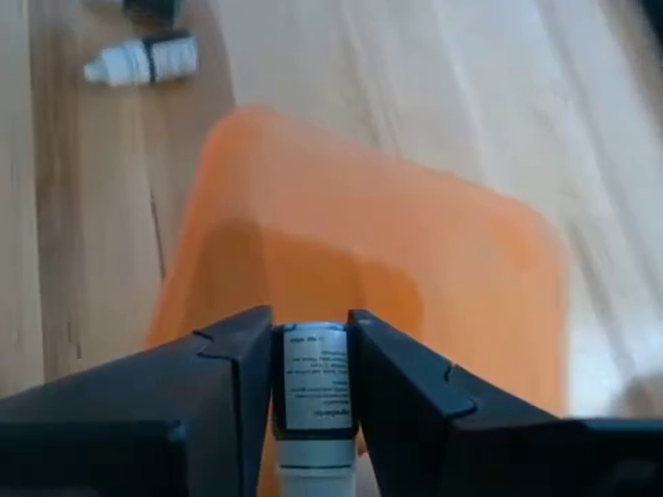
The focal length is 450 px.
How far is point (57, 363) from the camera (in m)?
0.159
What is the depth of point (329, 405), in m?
0.088
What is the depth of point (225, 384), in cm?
6.1
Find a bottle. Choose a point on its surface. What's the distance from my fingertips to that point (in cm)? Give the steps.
Where the fingertips would meet: at (317, 325), depth ≈ 10.9 cm
Bottle: at (151, 60), depth ≈ 19.1 cm
Ahead = object depth - fingertip depth = 19.1 - 10.9 = 8.2 cm
Right of the fingertips ≈ -6.3 cm
Down from the fingertips ≈ -10.0 cm
Distance = √(ahead² + right² + down²) = √(8.2² + (-6.3)² + (-10.0)²) = 14.4 cm
